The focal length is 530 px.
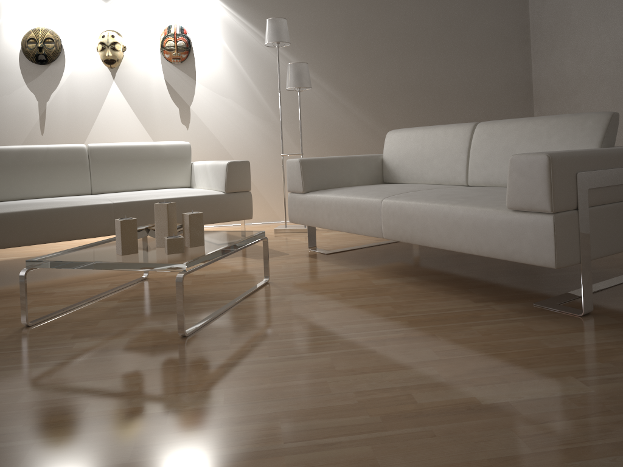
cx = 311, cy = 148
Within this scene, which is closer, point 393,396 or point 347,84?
point 393,396

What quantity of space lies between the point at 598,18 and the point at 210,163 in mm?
3143

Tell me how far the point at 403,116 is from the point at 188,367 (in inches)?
143

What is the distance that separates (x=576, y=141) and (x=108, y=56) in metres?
3.57

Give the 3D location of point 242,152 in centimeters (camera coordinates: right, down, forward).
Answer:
(-60, 4, 466)

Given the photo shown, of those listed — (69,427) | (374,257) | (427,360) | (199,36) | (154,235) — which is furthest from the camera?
(199,36)

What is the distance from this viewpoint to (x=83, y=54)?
449cm

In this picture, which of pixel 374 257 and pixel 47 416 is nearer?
pixel 47 416

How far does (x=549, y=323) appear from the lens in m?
1.81

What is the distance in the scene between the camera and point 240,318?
2017 millimetres

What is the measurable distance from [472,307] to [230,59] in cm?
325

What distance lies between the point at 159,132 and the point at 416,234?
2899 mm

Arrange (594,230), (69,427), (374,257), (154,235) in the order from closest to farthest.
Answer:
(69,427) < (594,230) < (154,235) < (374,257)

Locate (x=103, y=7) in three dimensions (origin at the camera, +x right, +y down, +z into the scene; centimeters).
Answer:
(-176, -119, 452)

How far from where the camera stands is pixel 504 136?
270cm

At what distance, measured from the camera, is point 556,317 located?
186cm

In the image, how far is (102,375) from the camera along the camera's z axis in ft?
5.05

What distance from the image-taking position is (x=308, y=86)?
13.4ft

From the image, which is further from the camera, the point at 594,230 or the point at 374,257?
the point at 374,257

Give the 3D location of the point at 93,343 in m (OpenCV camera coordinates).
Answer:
(-0.74, 0.66, 1.81)

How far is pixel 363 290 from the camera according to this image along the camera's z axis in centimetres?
234

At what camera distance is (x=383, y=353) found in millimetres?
1608

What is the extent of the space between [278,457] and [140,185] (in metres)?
2.89
